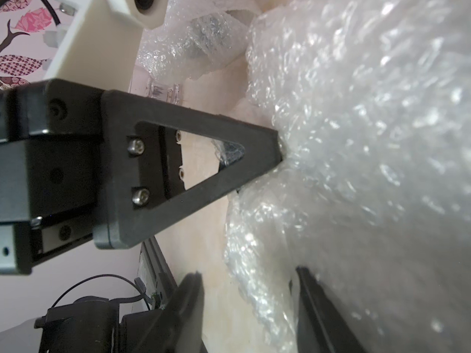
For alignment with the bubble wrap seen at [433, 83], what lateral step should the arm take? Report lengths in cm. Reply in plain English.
The lateral shift required before the jaws line up with the bubble wrap seen at [433, 83] is 4.1 cm to the right.
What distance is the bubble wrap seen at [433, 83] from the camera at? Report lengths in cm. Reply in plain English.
Seen from the camera, the bubble wrap seen at [433, 83] lies at a depth of 5.7 cm.
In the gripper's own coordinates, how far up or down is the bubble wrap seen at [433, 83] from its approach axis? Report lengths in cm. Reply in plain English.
The gripper-frame vertical offset from the gripper line to the bubble wrap seen at [433, 83] comes out to 7.4 cm up.
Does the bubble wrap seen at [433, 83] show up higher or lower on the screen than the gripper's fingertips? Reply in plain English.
In the image, the bubble wrap seen at [433, 83] appears higher than the gripper's fingertips.
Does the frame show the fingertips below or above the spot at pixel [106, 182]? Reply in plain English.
The fingertips appear below the spot at pixel [106, 182] in the frame.
